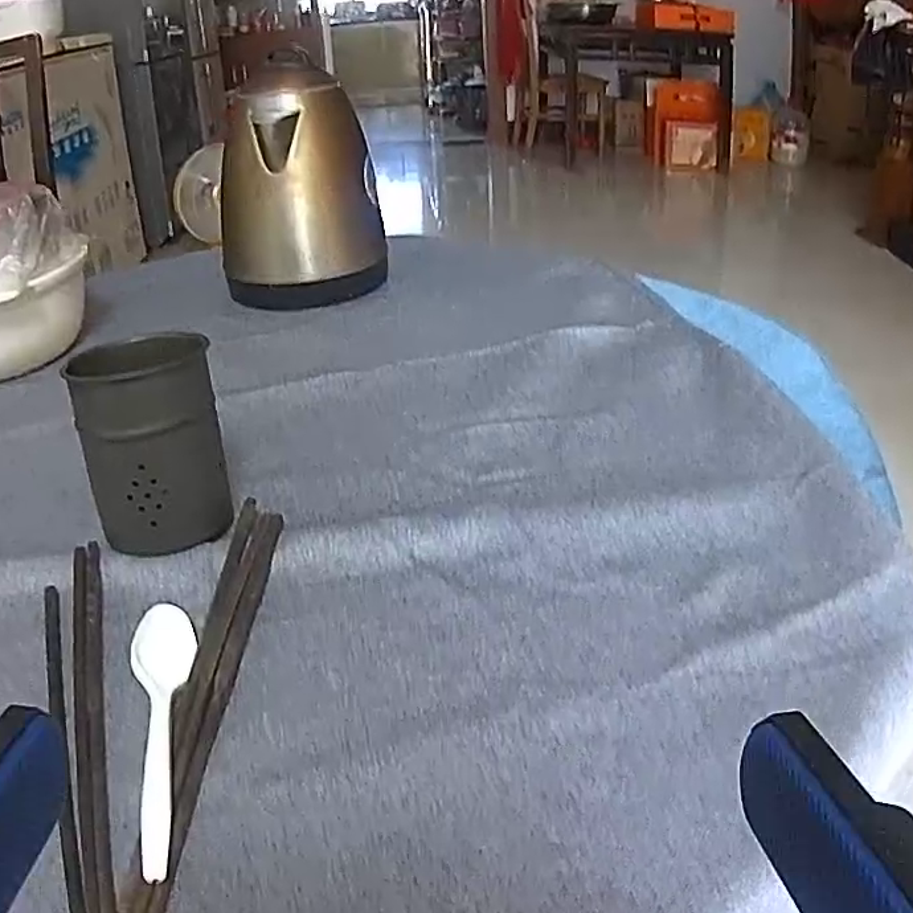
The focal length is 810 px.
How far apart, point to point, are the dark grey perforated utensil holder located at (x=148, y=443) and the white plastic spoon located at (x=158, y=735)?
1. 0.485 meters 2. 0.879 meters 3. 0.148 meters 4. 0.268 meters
3.

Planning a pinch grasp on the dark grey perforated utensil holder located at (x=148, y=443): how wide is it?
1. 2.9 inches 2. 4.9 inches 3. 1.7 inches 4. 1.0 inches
1.

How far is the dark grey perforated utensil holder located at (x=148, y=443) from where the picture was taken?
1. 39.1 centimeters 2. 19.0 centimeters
1.

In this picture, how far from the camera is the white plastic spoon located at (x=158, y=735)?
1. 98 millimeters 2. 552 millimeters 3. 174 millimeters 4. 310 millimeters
4.

